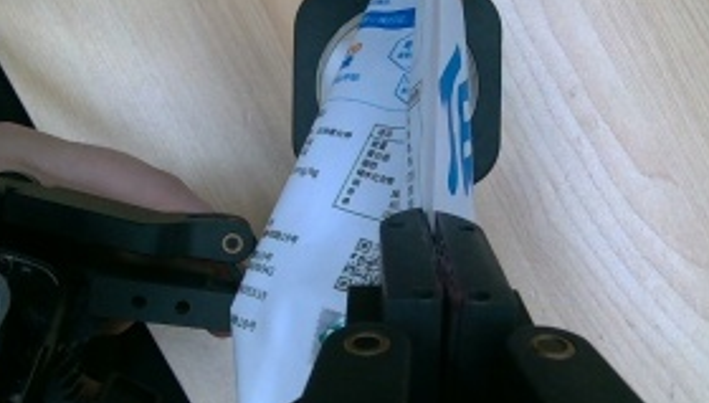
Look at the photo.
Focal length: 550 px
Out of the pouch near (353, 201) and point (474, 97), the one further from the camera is point (474, 97).
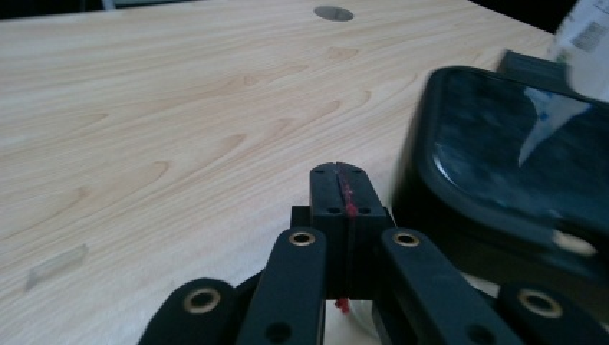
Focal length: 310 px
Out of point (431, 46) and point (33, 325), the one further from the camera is point (431, 46).
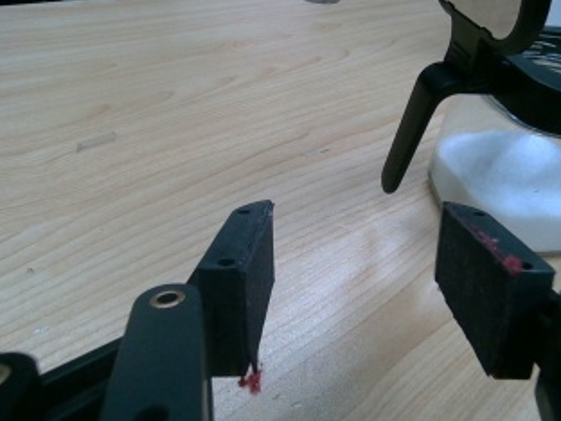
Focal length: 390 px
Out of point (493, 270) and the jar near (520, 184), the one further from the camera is the jar near (520, 184).
